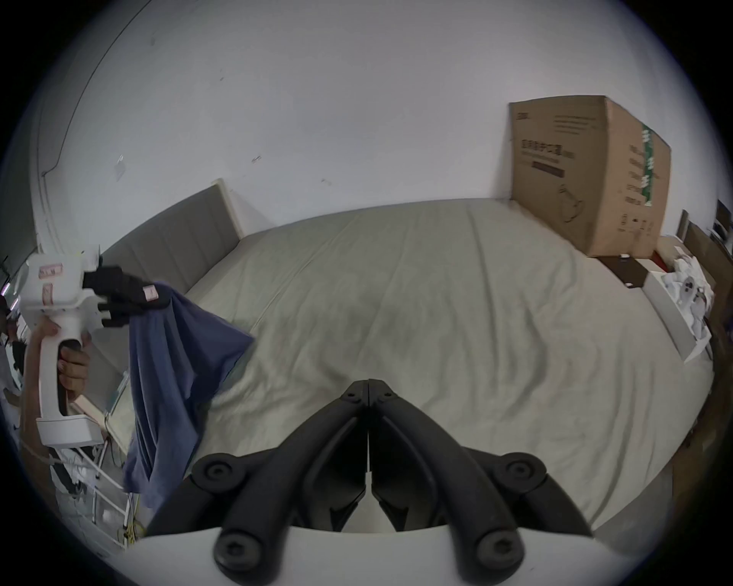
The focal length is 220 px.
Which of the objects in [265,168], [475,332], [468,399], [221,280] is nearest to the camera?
[468,399]

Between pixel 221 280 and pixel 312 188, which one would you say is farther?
pixel 312 188

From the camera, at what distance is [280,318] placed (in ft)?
1.495

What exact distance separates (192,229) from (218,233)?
17.2 centimetres

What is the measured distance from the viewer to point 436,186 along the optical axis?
91.1cm

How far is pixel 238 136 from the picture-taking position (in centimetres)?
78.6

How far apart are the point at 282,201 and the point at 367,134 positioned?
539 millimetres

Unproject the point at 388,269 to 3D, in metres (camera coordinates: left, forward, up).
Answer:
(-0.053, 0.524, 0.057)

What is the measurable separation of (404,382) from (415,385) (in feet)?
0.055

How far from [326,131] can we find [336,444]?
3.550 feet

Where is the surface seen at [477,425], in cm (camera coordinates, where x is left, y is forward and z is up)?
(-14.0, 21.7, -16.7)

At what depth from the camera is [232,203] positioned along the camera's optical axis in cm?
102.4

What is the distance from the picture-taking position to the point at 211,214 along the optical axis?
0.864m

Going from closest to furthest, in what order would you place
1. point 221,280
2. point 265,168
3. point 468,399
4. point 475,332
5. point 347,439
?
point 347,439, point 468,399, point 475,332, point 221,280, point 265,168

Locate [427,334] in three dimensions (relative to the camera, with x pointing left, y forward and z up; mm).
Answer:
(-103, 352, -69)

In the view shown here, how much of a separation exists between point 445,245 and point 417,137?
594mm

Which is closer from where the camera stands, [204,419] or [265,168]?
[204,419]

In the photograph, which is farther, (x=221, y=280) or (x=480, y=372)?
(x=221, y=280)

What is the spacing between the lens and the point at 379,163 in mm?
875

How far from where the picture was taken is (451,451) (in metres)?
0.052

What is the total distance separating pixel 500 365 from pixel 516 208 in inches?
32.14

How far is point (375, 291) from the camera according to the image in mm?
469

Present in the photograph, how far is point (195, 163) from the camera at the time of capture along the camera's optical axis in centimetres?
85.2
